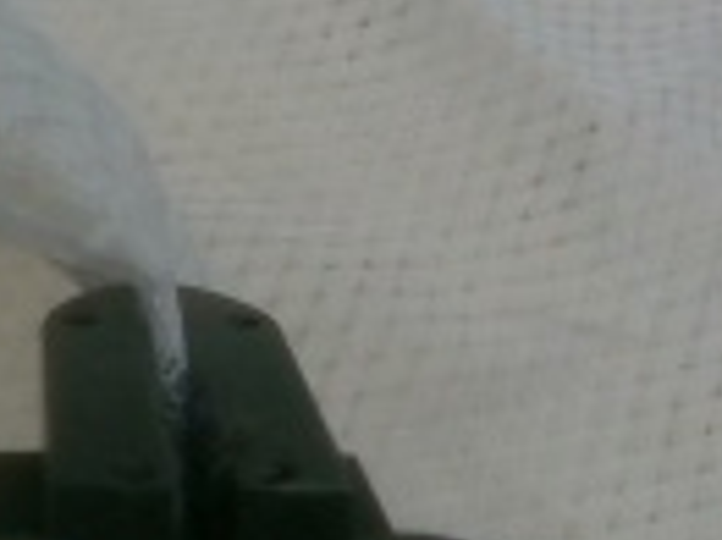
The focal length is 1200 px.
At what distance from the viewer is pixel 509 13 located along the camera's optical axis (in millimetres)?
251

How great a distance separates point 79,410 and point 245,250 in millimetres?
116

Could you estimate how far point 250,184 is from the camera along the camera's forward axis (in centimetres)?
20.7

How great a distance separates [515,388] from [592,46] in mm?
81

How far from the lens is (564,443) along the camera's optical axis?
0.672 ft

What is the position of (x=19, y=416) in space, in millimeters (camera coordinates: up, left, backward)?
(-21, 48, -166)

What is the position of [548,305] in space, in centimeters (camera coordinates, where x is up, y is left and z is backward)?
(-0.6, -3.0, -21.8)

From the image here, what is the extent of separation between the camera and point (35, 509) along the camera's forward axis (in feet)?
0.27

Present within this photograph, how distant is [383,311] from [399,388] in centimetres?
1.4

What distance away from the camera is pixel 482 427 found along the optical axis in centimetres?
20.0

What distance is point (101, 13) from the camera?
8.45 inches

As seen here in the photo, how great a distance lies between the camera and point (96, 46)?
210 mm

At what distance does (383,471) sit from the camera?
18.9 centimetres

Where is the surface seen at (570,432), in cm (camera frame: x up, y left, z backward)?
(-2.6, -3.2, -20.6)

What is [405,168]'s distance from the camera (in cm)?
22.2
